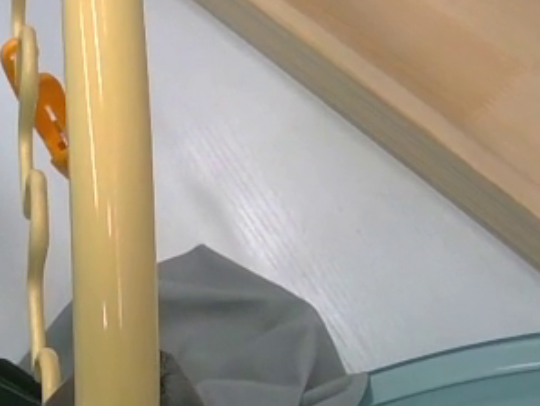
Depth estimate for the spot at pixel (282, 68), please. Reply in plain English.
The depth of the spot at pixel (282, 68) is 509mm.
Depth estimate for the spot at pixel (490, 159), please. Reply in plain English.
The depth of the spot at pixel (490, 159) is 418mm.
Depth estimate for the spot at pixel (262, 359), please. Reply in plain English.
The depth of the spot at pixel (262, 359) is 423mm.
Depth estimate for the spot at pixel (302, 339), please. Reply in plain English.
The depth of the spot at pixel (302, 339) is 420mm.
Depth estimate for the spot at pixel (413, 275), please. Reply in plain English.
The depth of the spot at pixel (413, 275) is 449mm.
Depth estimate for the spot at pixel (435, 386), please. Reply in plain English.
The depth of the spot at pixel (435, 386) is 344mm.
